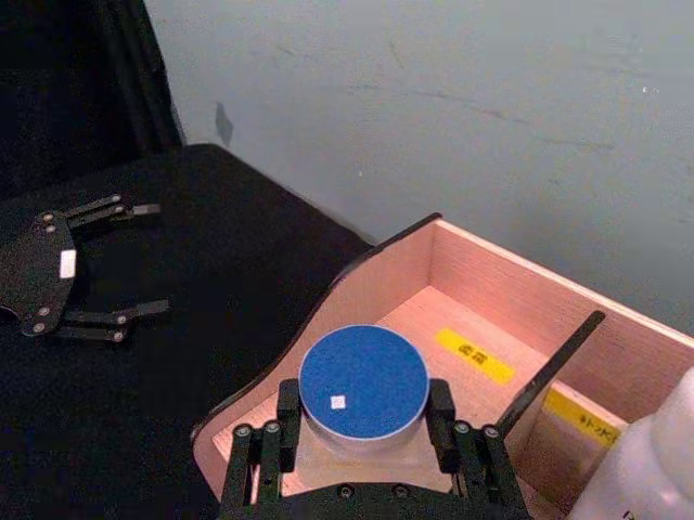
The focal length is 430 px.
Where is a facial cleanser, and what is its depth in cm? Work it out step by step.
Position in the image: (363, 379)
Opposite edges: (304, 406), (424, 405)
Apparent span = √((424 − 304)² + (406 − 405)²) = 120 px
Actual span ≈ 4.0 cm
Depth = focal length × actual span / apparent span = 430 × 4.0 / 120 = 14.3 cm
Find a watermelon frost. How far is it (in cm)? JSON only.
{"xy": [651, 467], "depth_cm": 11.9}
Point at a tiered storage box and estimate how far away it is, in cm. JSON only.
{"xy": [488, 272], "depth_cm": 25.6}
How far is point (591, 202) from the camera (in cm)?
27.7
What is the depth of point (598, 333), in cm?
20.9
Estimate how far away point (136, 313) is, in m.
0.252
